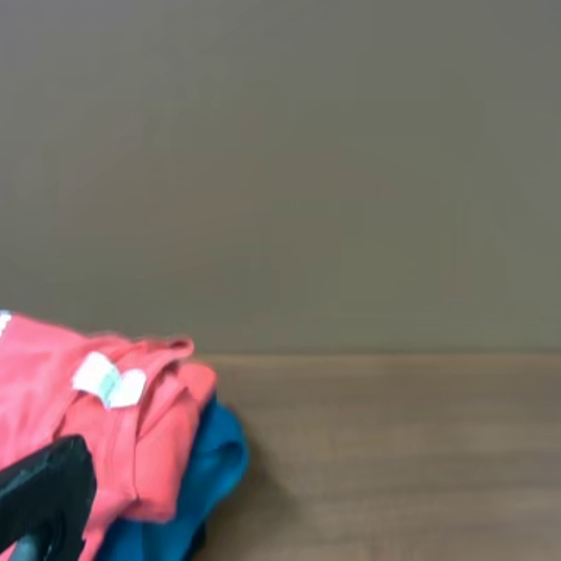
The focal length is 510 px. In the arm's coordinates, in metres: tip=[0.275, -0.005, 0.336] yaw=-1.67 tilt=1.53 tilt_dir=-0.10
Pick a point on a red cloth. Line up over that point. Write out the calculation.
Red cloth: at (3, 404)
Going straight down, the gripper lands: below the picture
Error right in the picture ≈ -0.250 m
Error up in the picture ≈ 0.227 m
Picture right, in the arm's axes = (cos(yaw), sin(yaw)) = (cos(-1.67), sin(-1.67)) = (-0.099, -0.995)
Picture up, in the arm's axes = (-sin(yaw), cos(yaw)) = (0.995, -0.099)
Move = error right * picture right + error up * picture up = -0.250 * (-0.099, -0.995) + 0.227 * (0.995, -0.099) = (0.251, 0.226) m
New position = tip + move = (0.275, -0.005) + (0.251, 0.226) = (0.526, 0.221) m
Distance to move = sqrt(0.251^2 + 0.226^2) = 0.338 m
Lined up to begin with (within 0.02 m)? 0.338 >= 0.02, so no
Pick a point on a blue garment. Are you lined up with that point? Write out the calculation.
Blue garment: at (139, 539)
Going straight down, the gripper lands: below the picture
Error right in the picture ≈ -0.124 m
Error up in the picture ≈ 0.152 m
Picture right, in the arm's axes = (cos(yaw), sin(yaw)) = (cos(-1.67), sin(-1.67)) = (-0.099, -0.995)
Picture up, in the arm's axes = (-sin(yaw), cos(yaw)) = (0.995, -0.099)
Move = error right * picture right + error up * picture up = -0.124 * (-0.099, -0.995) + 0.152 * (0.995, -0.099) = (0.164, 0.108) m
New position = tip + move = (0.275, -0.005) + (0.164, 0.108) = (0.439, 0.103) m
Distance to move = sqrt(0.164^2 + 0.108^2) = 0.196 m
Lined up (within 0.02 m)? 0.196 >= 0.02, so no
